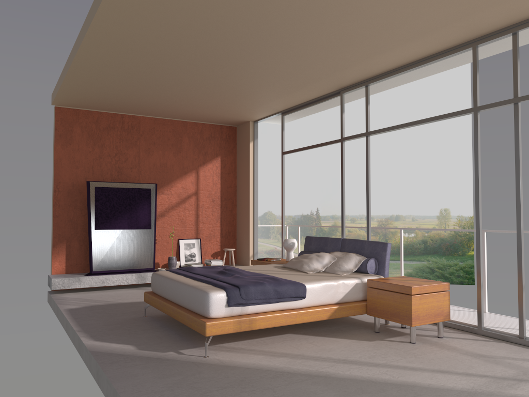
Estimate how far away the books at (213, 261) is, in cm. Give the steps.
Edge pixels: (204, 261), (222, 261)
Real size ~ 35.5 cm
Apparent size = 222 - 204 = 18 px
Focal length ~ 460 px
Depth = focal length * real size / apparent size = 460 * 35.5 / 18 = 907.2 cm
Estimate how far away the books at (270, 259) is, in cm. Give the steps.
Edge pixels: (256, 259), (281, 259)
Real size ~ 38.8 cm
Apparent size = 281 - 256 = 25 px
Depth = focal length * real size / apparent size = 460 * 38.8 / 25 = 713.9 cm
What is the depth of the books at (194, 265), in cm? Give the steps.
Edge pixels: (184, 265), (203, 265)
Real size ~ 34.9 cm
Apparent size = 203 - 184 = 19 px
Depth = focal length * real size / apparent size = 460 * 34.9 / 19 = 844.9 cm
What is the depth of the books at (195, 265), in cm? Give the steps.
Edge pixels: (184, 264), (203, 265)
Real size ~ 35.7 cm
Apparent size = sqrt((203 - 184)**2 + (265 - 264)**2) = 19 px
Depth = focal length * real size / apparent size = 460 * 35.7 / 19 = 864.3 cm
